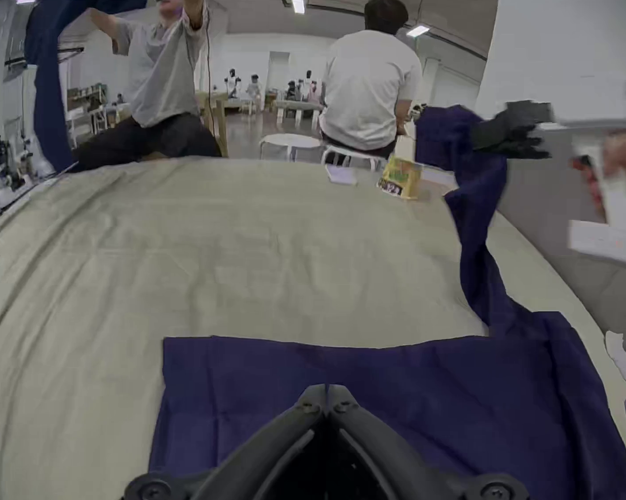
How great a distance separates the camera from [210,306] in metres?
0.275

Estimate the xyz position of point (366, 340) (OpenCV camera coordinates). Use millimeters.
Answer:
(59, 100, 261)

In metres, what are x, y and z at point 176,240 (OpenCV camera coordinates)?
(-0.221, -0.021, 0.373)

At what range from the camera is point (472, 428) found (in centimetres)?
16.8

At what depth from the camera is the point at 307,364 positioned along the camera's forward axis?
0.206 metres

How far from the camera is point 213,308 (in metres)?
0.273

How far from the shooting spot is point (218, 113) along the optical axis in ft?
3.923

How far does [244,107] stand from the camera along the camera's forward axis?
683.7cm

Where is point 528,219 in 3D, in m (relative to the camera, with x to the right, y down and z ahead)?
(0.703, -0.130, 0.626)

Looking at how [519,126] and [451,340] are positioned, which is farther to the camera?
[451,340]

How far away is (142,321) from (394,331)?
29.9 centimetres

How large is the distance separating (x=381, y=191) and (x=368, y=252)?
333mm

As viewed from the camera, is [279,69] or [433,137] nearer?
[433,137]

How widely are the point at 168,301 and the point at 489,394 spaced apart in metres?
0.389

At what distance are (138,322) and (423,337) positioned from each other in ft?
1.113

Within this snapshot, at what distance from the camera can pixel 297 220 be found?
0.466 metres

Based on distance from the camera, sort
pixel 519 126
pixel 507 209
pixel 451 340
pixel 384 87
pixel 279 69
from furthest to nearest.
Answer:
pixel 279 69, pixel 384 87, pixel 507 209, pixel 451 340, pixel 519 126

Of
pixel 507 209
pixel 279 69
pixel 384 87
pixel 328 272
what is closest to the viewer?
pixel 328 272

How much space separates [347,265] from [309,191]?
28.5 centimetres

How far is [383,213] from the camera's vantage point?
1.802 feet

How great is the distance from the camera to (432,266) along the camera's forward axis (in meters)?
0.402

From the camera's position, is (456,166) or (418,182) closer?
(456,166)

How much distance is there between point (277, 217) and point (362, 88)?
88.5 centimetres
